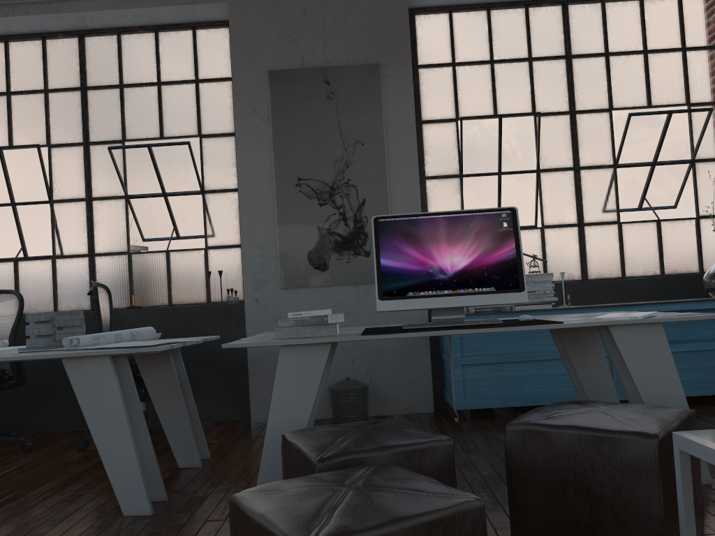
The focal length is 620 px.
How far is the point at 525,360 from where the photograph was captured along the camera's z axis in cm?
414

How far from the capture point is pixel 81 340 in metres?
2.87

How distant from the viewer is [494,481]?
2757mm

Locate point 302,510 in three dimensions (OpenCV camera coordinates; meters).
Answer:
(-0.11, 0.47, 1.29)

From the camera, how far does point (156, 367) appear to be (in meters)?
3.37

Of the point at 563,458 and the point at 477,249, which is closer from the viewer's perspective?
the point at 563,458

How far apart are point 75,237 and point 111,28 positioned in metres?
1.71

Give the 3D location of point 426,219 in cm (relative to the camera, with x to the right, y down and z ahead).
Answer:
(34, -32, 302)

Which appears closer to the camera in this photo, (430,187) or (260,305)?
(260,305)

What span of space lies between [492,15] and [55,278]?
4089 mm

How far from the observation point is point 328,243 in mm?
4590

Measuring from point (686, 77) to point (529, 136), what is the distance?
136cm

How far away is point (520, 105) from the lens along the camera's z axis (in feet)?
16.2

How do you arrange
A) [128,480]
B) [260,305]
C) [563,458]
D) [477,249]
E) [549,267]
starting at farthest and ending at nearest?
1. [549,267]
2. [260,305]
3. [477,249]
4. [128,480]
5. [563,458]

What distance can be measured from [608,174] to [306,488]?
4.29m

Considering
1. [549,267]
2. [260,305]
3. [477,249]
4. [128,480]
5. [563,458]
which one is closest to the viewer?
[563,458]

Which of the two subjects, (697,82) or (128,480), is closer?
(128,480)

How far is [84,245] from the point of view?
16.3 feet

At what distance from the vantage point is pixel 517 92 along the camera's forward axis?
4949mm

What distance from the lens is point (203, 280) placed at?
494 cm

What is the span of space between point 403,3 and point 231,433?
3.39m

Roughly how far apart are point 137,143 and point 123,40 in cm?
2262

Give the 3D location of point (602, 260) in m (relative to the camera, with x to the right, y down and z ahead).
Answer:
(1.94, -0.19, 4.90)
